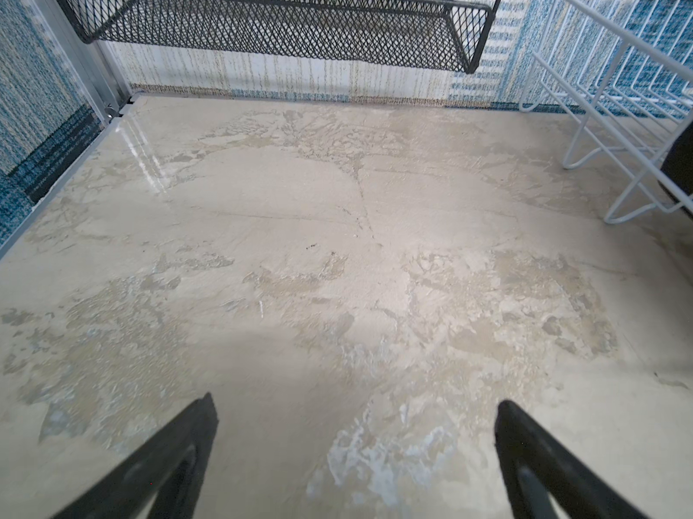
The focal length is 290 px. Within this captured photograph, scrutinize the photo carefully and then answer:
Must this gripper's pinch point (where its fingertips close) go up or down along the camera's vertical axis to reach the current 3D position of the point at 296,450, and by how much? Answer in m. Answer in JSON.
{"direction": "down", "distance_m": 0.041}

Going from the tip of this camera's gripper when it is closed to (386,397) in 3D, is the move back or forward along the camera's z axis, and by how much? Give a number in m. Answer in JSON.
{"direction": "forward", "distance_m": 0.067}

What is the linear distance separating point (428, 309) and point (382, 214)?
8.8cm

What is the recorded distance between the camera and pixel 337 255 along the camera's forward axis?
22.0 cm

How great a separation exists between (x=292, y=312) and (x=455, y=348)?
0.348 ft

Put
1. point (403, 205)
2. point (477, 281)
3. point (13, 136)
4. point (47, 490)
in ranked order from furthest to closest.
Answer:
point (13, 136) > point (403, 205) > point (477, 281) > point (47, 490)

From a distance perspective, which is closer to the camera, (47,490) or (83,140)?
(47,490)

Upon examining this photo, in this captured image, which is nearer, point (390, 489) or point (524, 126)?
point (390, 489)

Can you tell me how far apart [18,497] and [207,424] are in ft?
0.398

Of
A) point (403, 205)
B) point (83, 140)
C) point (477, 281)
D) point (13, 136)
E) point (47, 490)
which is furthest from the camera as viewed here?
point (83, 140)

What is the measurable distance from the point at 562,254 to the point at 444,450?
17.9 cm

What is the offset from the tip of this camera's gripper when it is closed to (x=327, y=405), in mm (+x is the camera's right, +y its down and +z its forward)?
(-14, 26, 65)

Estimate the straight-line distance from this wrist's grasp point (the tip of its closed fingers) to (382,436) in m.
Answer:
0.069

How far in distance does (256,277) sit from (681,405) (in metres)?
0.276

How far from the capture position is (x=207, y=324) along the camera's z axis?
0.187 meters

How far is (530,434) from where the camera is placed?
0.082 m

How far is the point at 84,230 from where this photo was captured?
0.227 meters

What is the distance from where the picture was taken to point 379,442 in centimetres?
15.1

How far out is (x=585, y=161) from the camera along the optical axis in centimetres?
30.7

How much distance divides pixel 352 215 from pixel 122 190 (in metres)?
0.196

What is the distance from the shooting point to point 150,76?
1.200ft

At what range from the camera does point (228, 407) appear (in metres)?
0.160

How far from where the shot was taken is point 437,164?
0.968ft

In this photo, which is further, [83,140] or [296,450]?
[83,140]

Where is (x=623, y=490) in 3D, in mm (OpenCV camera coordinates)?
(140, 109, 144)

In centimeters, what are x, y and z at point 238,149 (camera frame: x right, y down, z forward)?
(-10.7, -10.2, 29.1)

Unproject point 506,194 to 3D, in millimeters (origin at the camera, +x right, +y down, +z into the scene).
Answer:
(154, -59, 273)
